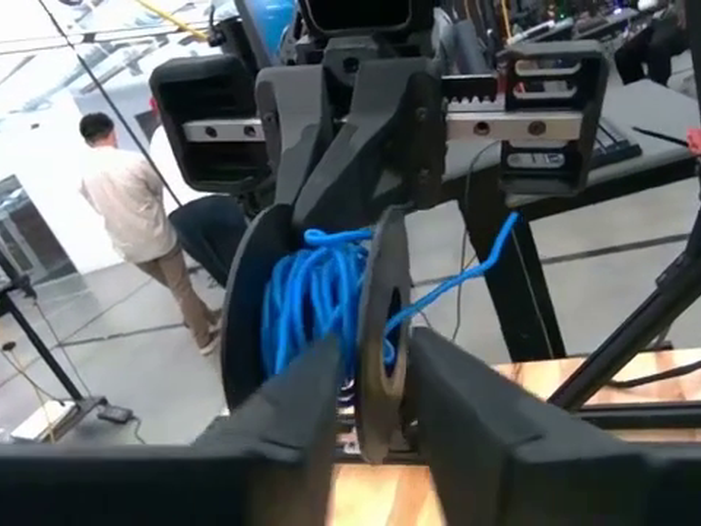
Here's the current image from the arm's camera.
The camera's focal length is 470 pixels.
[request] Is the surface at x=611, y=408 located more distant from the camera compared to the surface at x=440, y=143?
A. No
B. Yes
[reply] B. Yes
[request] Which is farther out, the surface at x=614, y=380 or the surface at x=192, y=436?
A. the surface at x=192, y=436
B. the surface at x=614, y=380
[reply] A. the surface at x=192, y=436
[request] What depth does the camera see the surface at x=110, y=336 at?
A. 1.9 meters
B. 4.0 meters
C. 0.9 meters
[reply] B. 4.0 meters
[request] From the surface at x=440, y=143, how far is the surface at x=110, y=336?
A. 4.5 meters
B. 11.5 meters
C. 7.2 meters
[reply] A. 4.5 meters
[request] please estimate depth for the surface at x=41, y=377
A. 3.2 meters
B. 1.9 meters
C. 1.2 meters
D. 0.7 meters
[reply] A. 3.2 meters
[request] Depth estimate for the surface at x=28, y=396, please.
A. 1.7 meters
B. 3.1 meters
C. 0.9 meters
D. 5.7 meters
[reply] B. 3.1 meters
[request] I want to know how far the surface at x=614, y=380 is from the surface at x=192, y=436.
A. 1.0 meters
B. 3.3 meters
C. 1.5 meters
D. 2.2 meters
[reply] D. 2.2 meters
